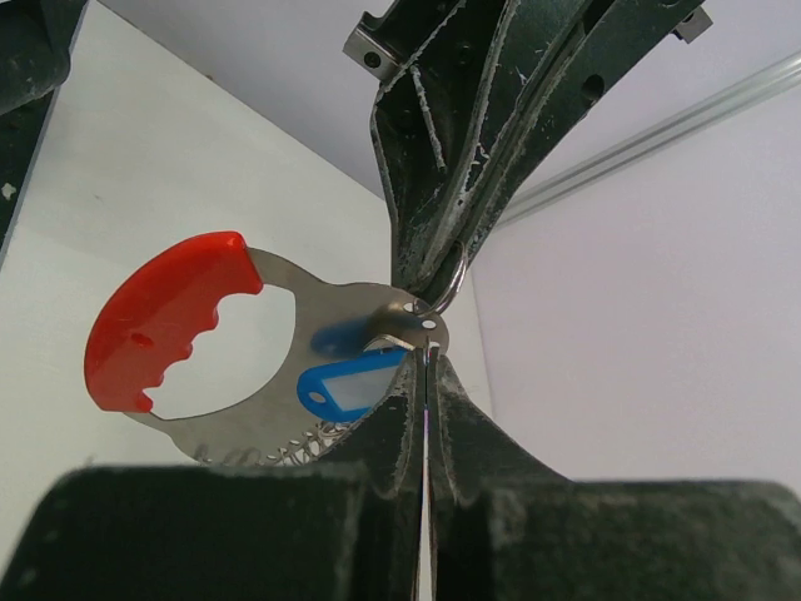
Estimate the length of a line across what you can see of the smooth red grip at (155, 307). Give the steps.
Real span ≈ 2.5 cm
Edges: (126, 280), (190, 340)
Apparent span = √((190 − 126)² + (340 − 280)²) = 88 px
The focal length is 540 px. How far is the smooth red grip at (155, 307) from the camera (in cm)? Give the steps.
Distance = focal length × real span ÷ apparent span = 540 × 2.5 ÷ 88 = 15.3 cm
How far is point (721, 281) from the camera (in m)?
0.759
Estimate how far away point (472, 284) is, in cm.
103.4
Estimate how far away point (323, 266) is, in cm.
68.9
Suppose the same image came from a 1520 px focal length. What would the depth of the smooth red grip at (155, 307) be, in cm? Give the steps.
Distance = focal length × real span ÷ apparent span = 1520 × 2.5 ÷ 88 = 43.2 cm
